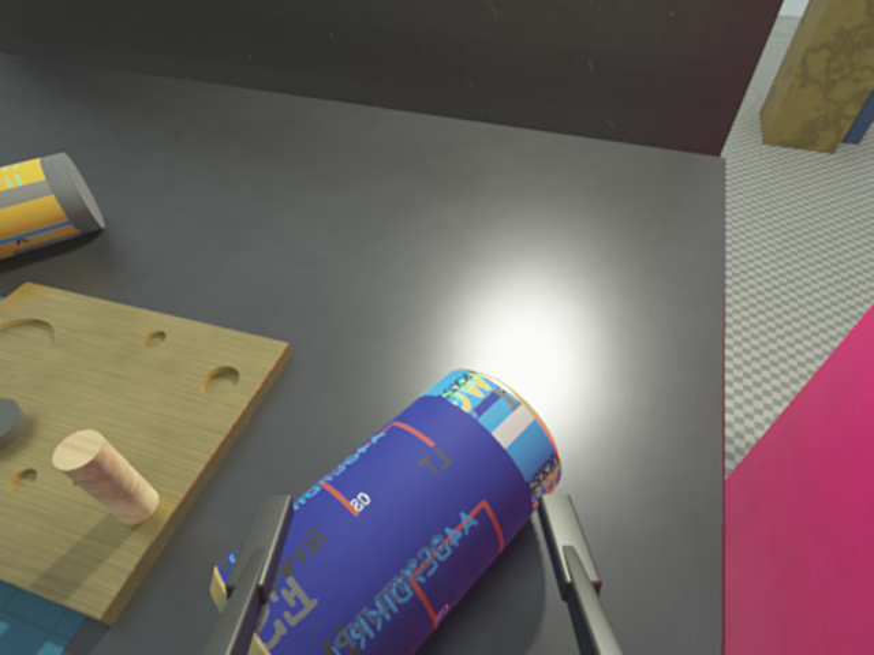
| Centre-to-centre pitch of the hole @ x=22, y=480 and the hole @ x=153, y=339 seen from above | 0.092 m |
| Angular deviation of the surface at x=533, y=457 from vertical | 41° |
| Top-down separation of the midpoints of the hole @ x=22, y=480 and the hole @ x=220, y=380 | 0.095 m |
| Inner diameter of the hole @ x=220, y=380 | 0.020 m |
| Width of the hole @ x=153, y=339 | 0.014 m |
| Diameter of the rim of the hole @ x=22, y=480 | 0.012 m |
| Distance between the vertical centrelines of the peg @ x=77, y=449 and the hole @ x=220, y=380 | 0.071 m |
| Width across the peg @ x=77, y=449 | 0.017 m |
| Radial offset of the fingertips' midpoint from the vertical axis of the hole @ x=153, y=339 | 0.208 m |
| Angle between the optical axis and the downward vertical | 44° |
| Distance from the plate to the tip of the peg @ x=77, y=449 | 0.049 m |
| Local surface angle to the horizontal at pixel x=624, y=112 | 90° |
